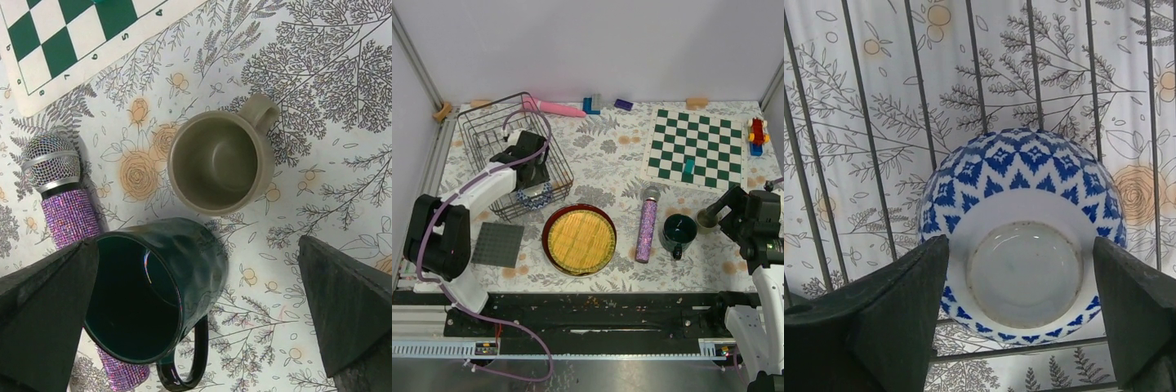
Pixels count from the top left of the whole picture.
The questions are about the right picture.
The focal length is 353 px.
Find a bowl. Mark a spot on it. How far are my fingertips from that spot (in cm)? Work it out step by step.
Where the fingertips would meet: at (1020, 243), depth ≈ 14.9 cm
Bowl: at (1021, 191), depth ≈ 15.4 cm
Forward = object depth - fingertip depth = 15.4 - 14.9 = 0.5 cm
Right of the fingertips ≈ 0.0 cm
Down from the fingertips ≈ -2.2 cm
Straight-line distance = √(forward² + right² + down²) = √(0.5² + 0.0² + (-2.2)²) = 2.3 cm
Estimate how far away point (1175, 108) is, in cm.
21.1
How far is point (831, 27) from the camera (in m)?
0.195
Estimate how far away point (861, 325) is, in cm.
6.9
